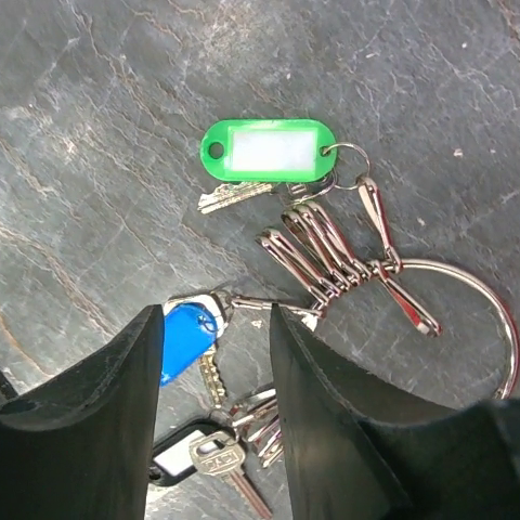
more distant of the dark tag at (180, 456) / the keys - The dark tag.
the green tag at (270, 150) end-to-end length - 5 centimetres.
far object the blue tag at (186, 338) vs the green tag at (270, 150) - The blue tag.
